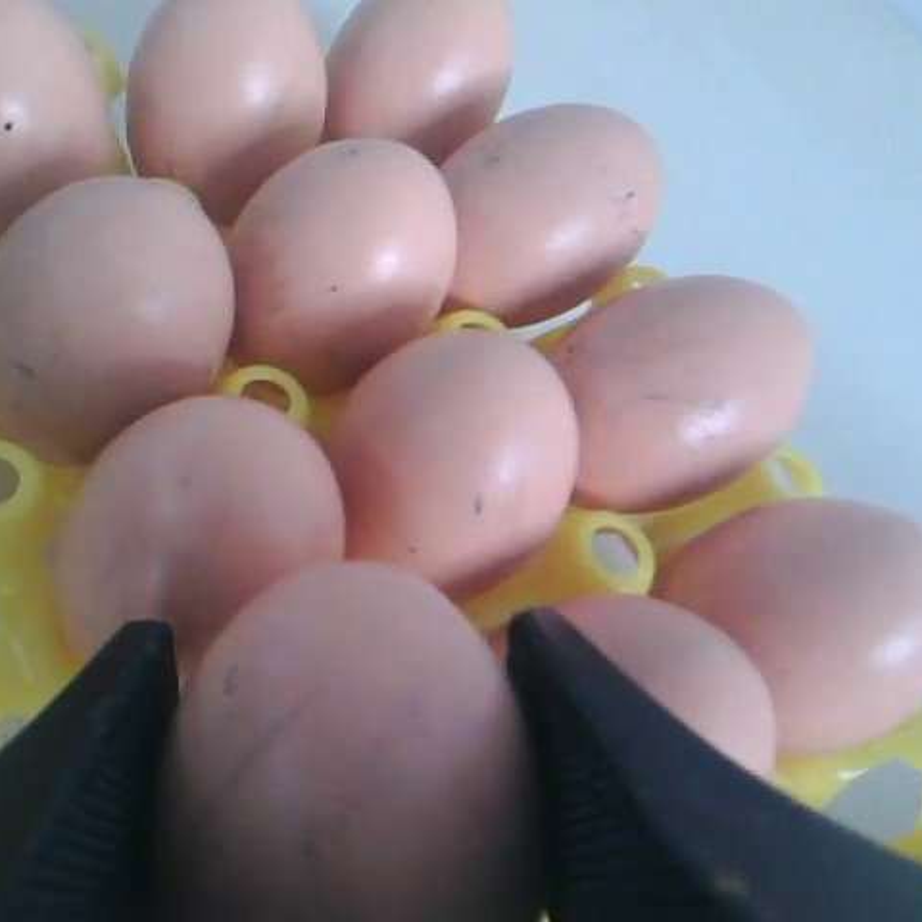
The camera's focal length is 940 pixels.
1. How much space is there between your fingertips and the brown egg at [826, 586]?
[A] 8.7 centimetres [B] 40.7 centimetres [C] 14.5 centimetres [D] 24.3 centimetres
A
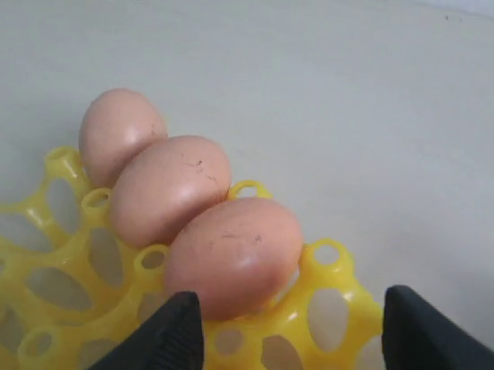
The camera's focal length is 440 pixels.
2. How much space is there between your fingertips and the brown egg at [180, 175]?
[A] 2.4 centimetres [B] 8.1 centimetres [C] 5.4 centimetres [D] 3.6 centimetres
B
